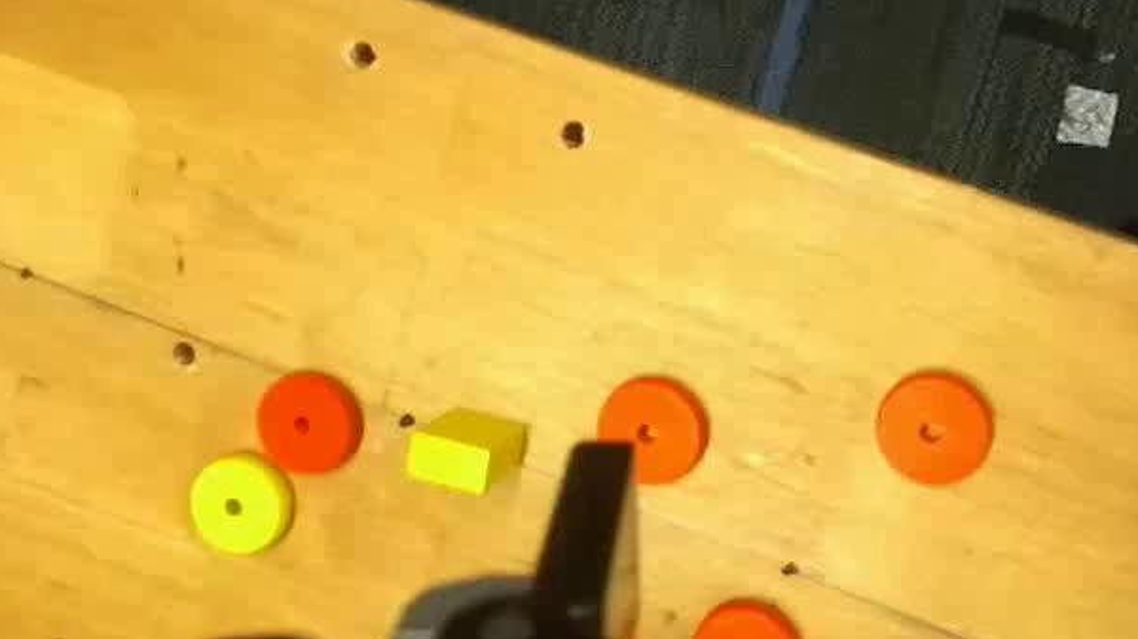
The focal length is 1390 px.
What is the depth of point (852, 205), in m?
0.453
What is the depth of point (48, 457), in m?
0.536
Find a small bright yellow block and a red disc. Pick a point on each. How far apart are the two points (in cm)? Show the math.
Small bright yellow block: at (467, 446), depth ≈ 45.9 cm
Red disc: at (306, 402), depth ≈ 49.5 cm
Difference across the image ≈ 6.6 cm
Depth difference = 49.5 − 45.9 = 3.6 cm
Distance = √(difference across the image² + depth difference²) = √(6.6² + 3.6²) = 7.5 cm
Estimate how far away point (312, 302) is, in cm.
49.9
